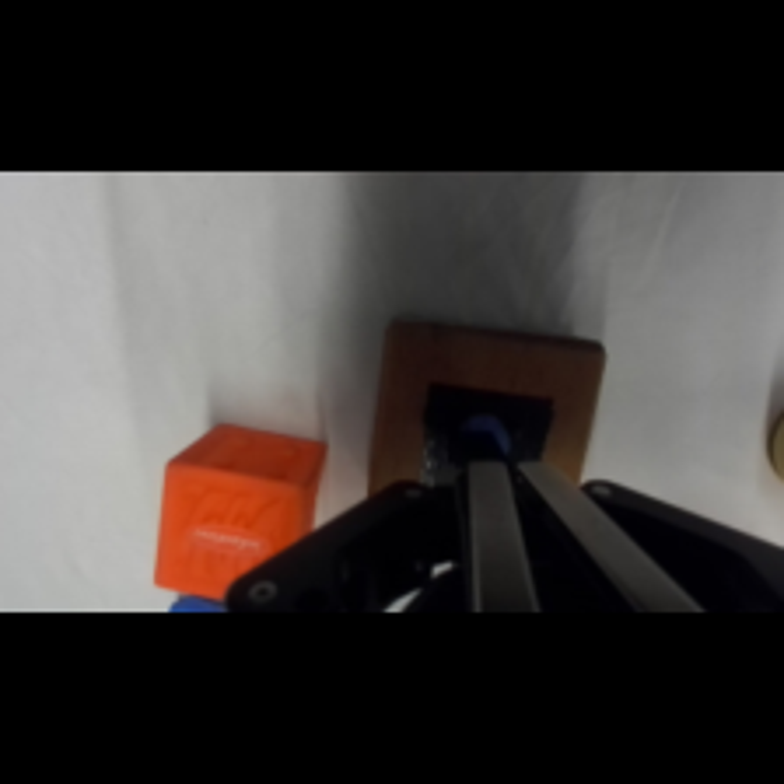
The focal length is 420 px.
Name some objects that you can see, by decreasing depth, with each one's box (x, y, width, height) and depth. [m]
- brown wooden square block: [371, 322, 235, 172], 0.171 m
- orange cube: [154, 427, 172, 175], 0.168 m

